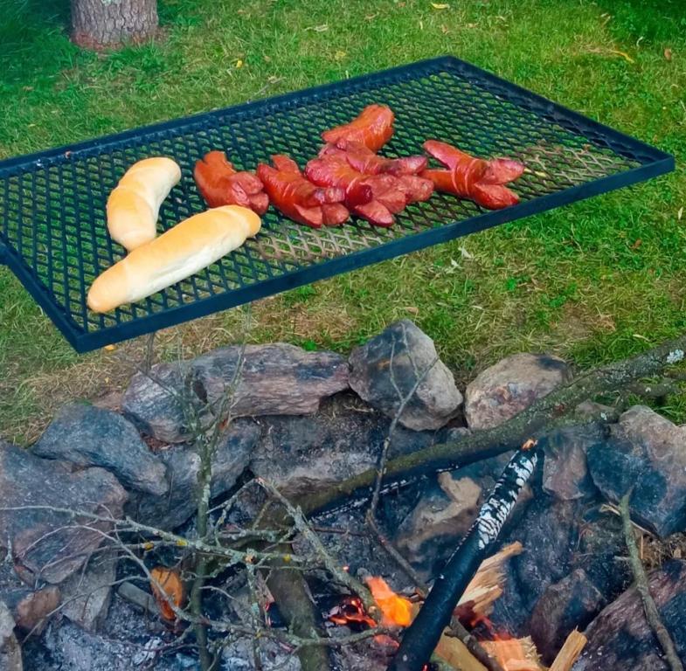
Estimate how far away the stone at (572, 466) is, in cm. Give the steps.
Edges: (570, 425), (570, 500)
True span ≈ 25.3 cm
Span in pixels = 500 - 425 = 75 px
Focal length ≈ 820 px
Distance = focal length * true span / span in pixels = 820 * 25.3 / 75 = 276.6 cm
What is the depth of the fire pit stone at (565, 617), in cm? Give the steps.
Edges: (592, 581), (534, 641)
True span ≈ 25.5 cm
Span in pixels = sqrt((592 - 534)^2 + (641 - 581)^2) = 83 px
Distance = focal length * true span / span in pixels = 820 * 25.5 / 83 = 251.9 cm
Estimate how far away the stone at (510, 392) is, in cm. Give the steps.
Edges: (466, 423), (563, 360)
True span ≈ 43.1 cm
Span in pixels = sqrt((563 - 466)^2 + (423 - 360)^2) = 116 px
Distance = focal length * true span / span in pixels = 820 * 43.1 / 116 = 304.7 cm
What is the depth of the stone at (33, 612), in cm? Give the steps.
Edges: (0, 597), (60, 597)
True span ≈ 17.9 cm
Span in pixels = 60 - 0 = 60 px
Distance = focal length * true span / span in pixels = 820 * 17.9 / 60 = 244.6 cm
